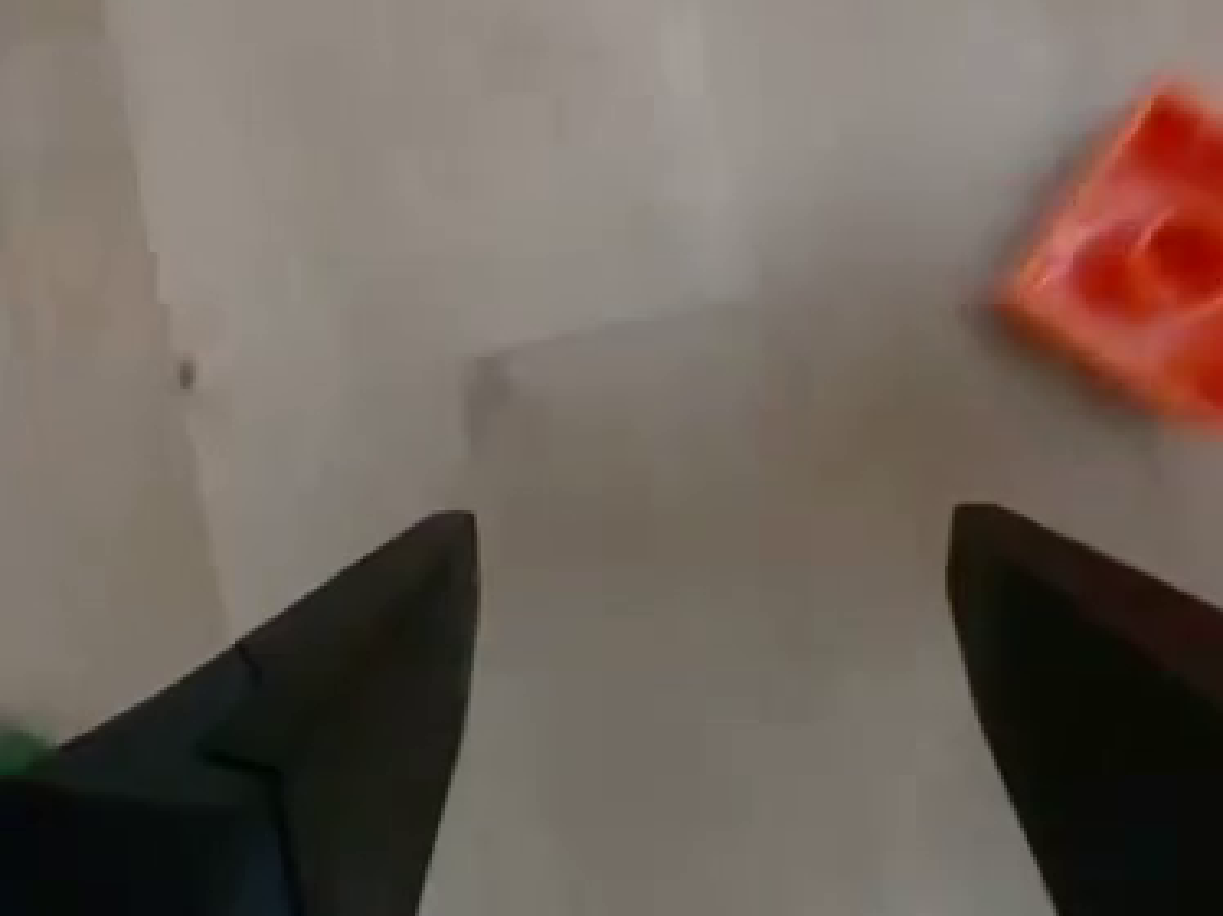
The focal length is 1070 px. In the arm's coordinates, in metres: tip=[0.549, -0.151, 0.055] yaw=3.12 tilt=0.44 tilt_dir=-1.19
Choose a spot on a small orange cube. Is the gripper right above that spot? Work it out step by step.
Small orange cube: at (1191, 246)
Spot straight below the gripper: (736, 515)
Gap right in the image ≈ 0.056 m
Gap up in the image ≈ 0.035 m
Image right, in the arm's axes = (cos(yaw), sin(yaw)) = (cos(3.12), sin(3.12)) = (-1.000, 0.022)
Image up, in the arm's axes = (-sin(yaw), cos(yaw)) = (-0.022, -1.000)
Move = gap right * image right + gap up * image up = 0.056 * (-1.000, 0.022) + 0.035 * (-0.022, -1.000) = (-0.057, -0.034) m
New position = tip + move = (0.549, -0.151) + (-0.057, -0.034) = (0.492, -0.185) m
Distance to move = sqrt((-0.057)^2 + (-0.034)^2) = 0.066 m
Lined up (within 0.02 m)? 0.066 >= 0.02, so no
